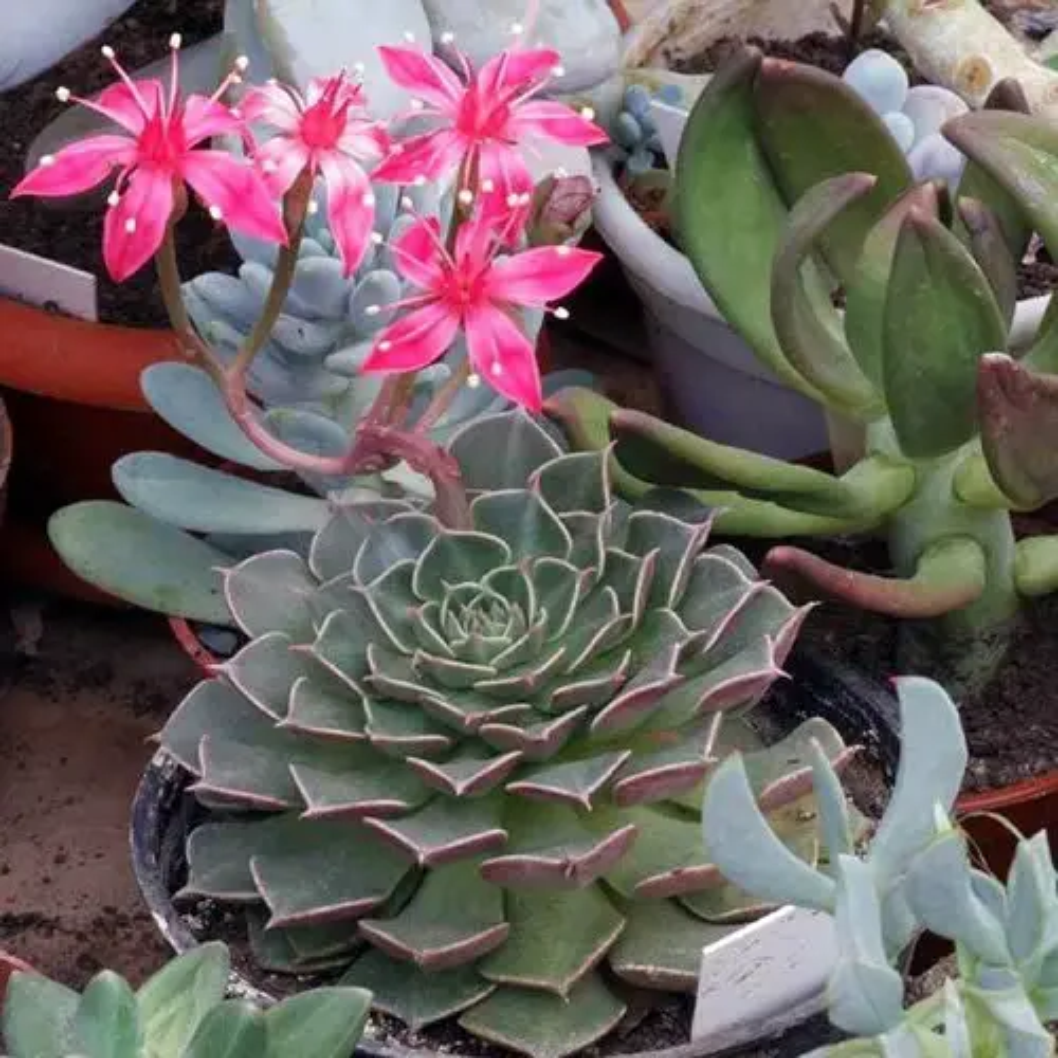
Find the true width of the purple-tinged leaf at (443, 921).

0.015m

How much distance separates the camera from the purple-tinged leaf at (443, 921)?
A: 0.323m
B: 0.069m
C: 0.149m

A

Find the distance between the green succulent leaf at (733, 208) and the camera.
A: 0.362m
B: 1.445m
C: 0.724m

A

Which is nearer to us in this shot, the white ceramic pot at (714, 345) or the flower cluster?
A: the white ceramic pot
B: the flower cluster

B

